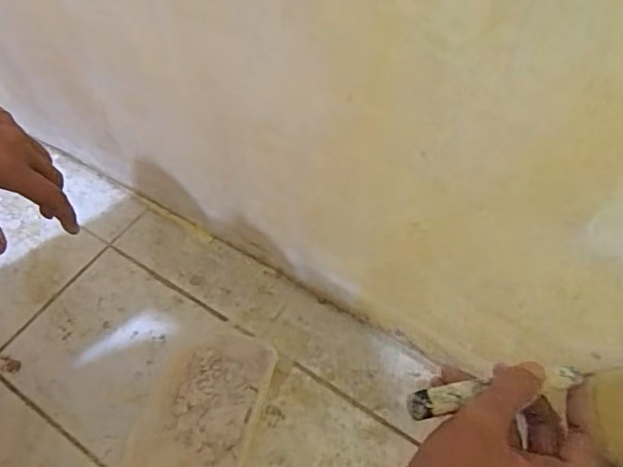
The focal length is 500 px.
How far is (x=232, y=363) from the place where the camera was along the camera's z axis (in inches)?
22.70

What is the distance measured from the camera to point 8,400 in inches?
21.40

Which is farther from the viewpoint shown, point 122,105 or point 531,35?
point 122,105

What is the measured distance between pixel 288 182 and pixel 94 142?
1.122 feet

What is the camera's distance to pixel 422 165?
1.248 feet

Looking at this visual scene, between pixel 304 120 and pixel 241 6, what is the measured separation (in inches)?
3.90

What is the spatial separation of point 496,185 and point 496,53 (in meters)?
0.10

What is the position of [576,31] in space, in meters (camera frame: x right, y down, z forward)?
(0.131, -0.101, 0.258)

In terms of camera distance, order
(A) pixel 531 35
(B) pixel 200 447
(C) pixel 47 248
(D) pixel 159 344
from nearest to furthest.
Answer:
(A) pixel 531 35 → (B) pixel 200 447 → (D) pixel 159 344 → (C) pixel 47 248

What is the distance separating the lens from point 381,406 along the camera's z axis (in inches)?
22.33

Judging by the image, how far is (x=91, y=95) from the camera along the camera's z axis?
0.57 meters

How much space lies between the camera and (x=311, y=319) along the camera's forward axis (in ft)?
2.02

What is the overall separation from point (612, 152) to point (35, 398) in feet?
1.92

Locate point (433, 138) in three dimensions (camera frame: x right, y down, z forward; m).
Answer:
(0.084, -0.066, 0.355)

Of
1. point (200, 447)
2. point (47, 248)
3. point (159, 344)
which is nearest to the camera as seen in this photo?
point (200, 447)

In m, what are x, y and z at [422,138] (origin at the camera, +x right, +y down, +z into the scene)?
(0.077, -0.067, 0.361)

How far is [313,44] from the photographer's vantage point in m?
0.35

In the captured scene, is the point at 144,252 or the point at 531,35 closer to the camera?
the point at 531,35

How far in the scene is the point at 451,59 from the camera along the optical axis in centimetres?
30.0

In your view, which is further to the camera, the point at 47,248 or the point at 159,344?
the point at 47,248

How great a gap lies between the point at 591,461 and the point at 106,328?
50.3cm

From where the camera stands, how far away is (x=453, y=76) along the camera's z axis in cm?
30.8

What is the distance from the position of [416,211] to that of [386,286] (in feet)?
0.44
